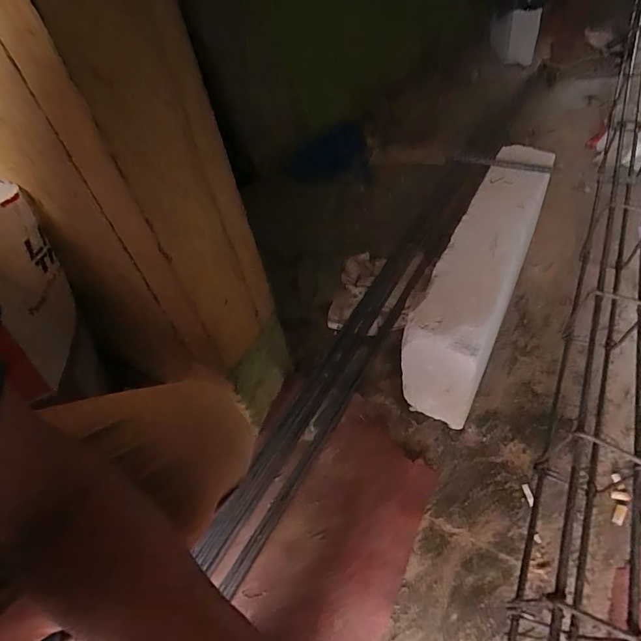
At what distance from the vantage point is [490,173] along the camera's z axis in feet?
2.535

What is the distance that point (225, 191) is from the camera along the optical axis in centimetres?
43.5

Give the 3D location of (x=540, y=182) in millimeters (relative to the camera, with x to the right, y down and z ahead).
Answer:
(387, -243, 725)

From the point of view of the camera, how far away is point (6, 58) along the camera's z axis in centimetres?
30.3

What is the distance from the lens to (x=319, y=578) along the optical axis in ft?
1.702

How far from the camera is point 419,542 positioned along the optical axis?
0.538 m

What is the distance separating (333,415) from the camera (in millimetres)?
671

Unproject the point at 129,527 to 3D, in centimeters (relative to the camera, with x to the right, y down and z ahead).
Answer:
(-14.4, 15.5, 31.0)

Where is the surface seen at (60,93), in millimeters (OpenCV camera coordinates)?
(-188, -164, 298)

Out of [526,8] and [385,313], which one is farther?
[526,8]

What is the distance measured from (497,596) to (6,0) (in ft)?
2.320

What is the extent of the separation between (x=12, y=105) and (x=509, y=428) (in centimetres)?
70.6

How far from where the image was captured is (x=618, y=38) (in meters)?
1.783

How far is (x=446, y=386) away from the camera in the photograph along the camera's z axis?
55.5 cm

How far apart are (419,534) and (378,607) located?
0.329 feet

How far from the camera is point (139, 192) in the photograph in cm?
34.3

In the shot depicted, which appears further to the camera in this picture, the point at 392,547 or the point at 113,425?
the point at 392,547

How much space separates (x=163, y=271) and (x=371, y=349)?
44.0 cm

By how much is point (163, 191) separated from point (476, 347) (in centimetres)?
37.7

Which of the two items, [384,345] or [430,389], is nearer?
[430,389]

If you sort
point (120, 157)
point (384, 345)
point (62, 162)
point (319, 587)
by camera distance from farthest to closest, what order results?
point (384, 345) → point (319, 587) → point (62, 162) → point (120, 157)

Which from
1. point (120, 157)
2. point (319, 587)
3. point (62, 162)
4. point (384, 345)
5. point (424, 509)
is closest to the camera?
point (120, 157)

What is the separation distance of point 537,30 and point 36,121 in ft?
6.801
